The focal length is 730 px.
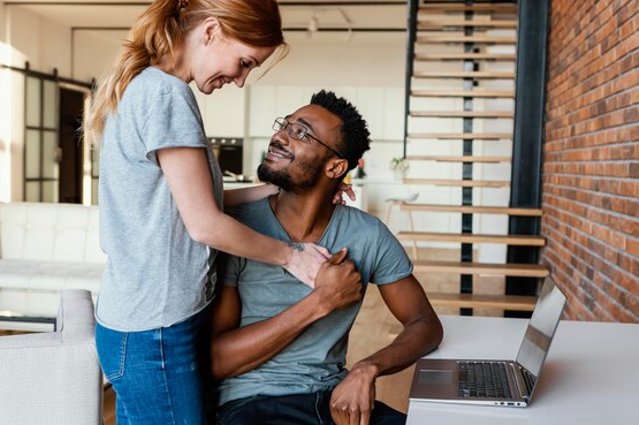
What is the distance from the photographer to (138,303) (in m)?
1.39

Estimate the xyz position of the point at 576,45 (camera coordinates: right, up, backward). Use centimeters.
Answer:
(145, 94, -407)

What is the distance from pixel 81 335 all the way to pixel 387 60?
9138mm

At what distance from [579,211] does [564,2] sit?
1.56 meters

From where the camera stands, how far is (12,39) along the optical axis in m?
8.38

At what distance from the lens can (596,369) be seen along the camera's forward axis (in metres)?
1.49

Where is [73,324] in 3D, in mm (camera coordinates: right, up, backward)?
(-605, -274, -1792)

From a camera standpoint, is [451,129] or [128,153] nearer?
[128,153]

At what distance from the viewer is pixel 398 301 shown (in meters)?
1.77

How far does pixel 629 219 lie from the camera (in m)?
2.72

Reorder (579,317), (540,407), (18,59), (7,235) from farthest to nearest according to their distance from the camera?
(18,59) → (7,235) → (579,317) → (540,407)

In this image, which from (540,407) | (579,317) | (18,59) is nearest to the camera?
(540,407)

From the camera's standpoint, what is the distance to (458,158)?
544cm

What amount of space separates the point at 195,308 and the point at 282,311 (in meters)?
0.22

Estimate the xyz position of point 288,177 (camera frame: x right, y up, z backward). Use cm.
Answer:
(-7, 8, -170)

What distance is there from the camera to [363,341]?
463cm

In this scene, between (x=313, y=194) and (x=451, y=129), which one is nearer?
(x=313, y=194)

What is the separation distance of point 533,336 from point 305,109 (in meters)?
0.73

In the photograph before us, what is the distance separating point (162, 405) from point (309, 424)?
1.00 feet

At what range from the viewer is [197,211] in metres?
1.37

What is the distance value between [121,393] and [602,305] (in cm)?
232

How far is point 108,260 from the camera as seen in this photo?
57.3 inches

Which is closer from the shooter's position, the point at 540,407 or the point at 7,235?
the point at 540,407
